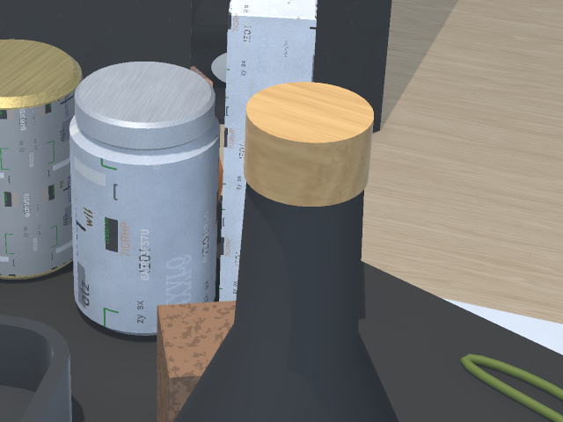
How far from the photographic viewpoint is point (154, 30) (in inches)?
102.99

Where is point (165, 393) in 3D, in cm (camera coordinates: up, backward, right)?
(-8.0, -66.9, -5.1)

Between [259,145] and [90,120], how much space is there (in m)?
0.381

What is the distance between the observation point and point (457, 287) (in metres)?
2.334

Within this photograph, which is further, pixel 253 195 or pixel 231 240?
pixel 231 240

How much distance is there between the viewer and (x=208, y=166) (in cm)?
74.2

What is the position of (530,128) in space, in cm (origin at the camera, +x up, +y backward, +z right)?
(14.9, -277.5, 45.0)

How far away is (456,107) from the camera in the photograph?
2831 millimetres

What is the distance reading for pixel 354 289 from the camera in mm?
376

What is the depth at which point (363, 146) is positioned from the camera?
35.4cm

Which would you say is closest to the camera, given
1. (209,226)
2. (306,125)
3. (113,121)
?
(306,125)

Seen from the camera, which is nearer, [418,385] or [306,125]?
[306,125]

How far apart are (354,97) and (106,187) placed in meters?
0.381

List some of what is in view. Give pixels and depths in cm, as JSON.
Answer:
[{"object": "jar", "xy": [143, 192], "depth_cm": 72.9}]

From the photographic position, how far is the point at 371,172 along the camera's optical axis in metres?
2.614

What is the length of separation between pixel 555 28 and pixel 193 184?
251.0cm

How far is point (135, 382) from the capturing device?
0.748 meters

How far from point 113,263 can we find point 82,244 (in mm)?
21
